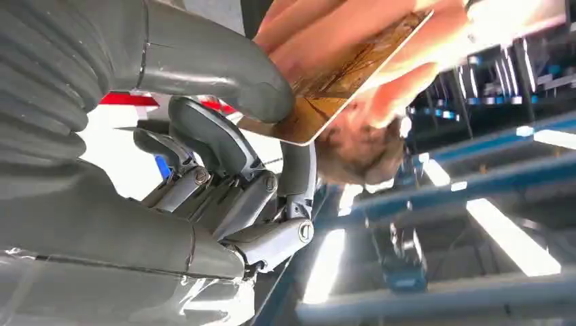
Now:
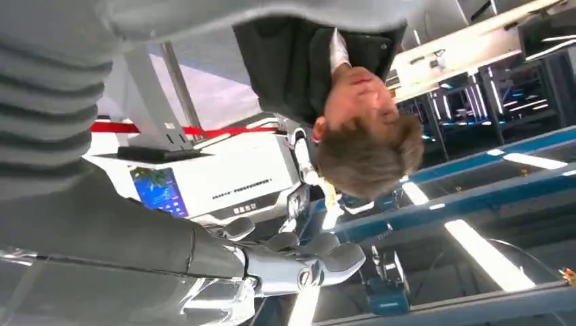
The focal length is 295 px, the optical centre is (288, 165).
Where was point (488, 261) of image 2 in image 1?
[511, 243]
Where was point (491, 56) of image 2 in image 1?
[531, 26]
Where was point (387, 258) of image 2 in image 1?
[405, 236]
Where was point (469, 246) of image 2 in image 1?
[491, 227]
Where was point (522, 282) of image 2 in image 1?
[546, 265]
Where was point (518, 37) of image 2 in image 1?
[564, 4]
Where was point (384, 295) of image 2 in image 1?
[400, 272]
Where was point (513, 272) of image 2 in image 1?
[537, 255]
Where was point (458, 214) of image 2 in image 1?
[481, 194]
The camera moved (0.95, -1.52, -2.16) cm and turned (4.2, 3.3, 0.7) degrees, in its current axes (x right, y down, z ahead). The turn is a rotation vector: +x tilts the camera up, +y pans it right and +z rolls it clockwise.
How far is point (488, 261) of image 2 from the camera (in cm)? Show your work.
In image 1: (511, 243)
Lens distortion: small
Without the rotation = (511, 243) rotated by (-4.2, -3.3, -0.7) degrees = (491, 260)
Disparity in x = 491 − 488 = 3 px, too small to triangulate
Depth by eye ≈ 232.5 cm
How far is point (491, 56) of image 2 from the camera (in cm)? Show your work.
In image 1: (531, 26)
Lens distortion: small
Without the rotation = (531, 26) rotated by (-4.2, -3.3, -0.7) degrees = (496, 54)
Disparity in x = 496 − 491 = 5 px, too small to triangulate
Depth by eye ≈ 261.2 cm
